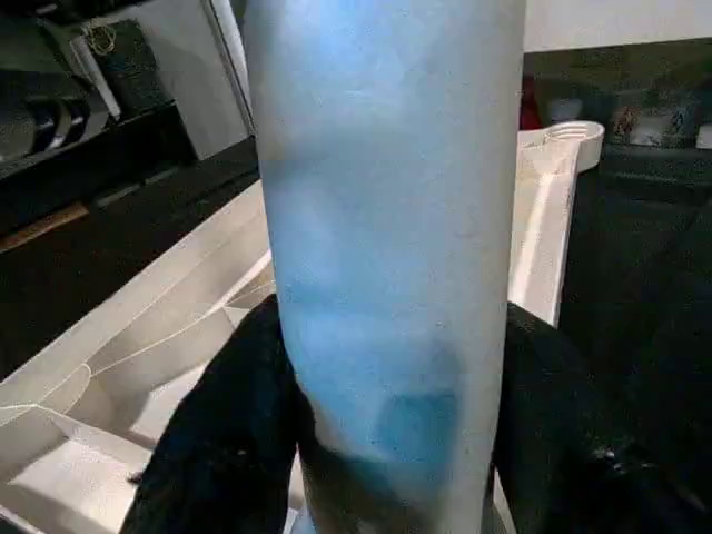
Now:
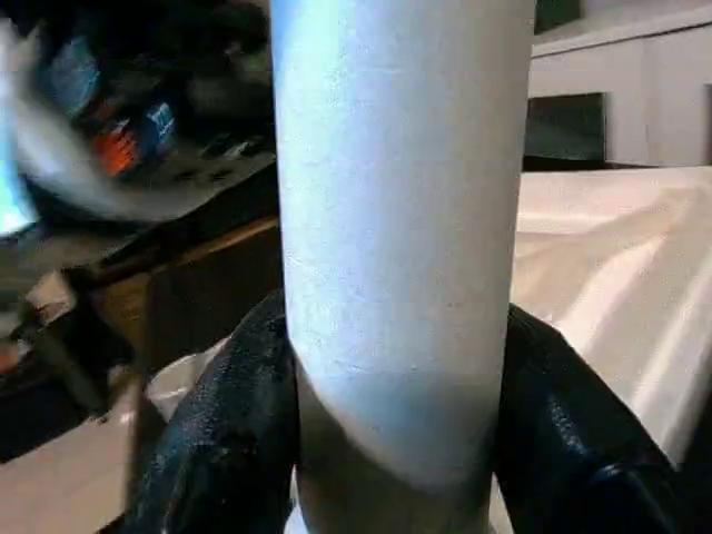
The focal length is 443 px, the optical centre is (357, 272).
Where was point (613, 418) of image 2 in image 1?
on the gripper
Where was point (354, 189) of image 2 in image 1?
moved
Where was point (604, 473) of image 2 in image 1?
on the gripper
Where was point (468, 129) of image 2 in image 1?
moved
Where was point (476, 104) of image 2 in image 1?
moved
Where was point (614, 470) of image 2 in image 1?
on the gripper
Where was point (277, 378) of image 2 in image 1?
on the gripper
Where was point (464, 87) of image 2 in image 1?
moved
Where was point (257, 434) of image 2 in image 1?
on the gripper
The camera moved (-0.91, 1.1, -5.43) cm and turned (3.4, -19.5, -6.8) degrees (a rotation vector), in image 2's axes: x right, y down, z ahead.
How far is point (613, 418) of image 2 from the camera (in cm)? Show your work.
In image 1: it moves with the camera, so can't triangulate
Estimated depth ≈ 6.6 cm
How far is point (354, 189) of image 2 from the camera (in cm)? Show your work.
In image 1: it moved, so can't triangulate
Estimated depth ≈ 6.4 cm
